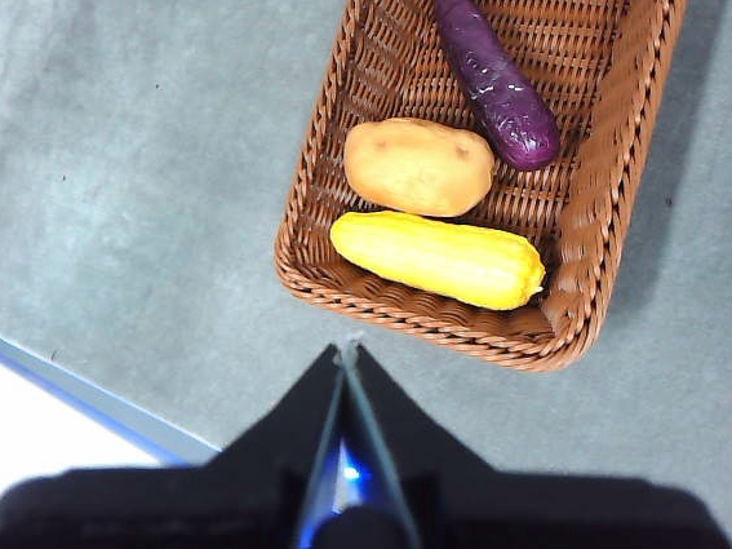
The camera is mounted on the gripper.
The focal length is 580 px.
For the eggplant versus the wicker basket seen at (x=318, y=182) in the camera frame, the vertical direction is up.
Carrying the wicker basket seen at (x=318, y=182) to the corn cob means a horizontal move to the right in the frame.
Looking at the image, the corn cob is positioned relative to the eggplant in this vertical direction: down.
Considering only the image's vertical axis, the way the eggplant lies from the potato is up.
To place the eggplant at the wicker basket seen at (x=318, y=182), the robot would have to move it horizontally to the left in the image.
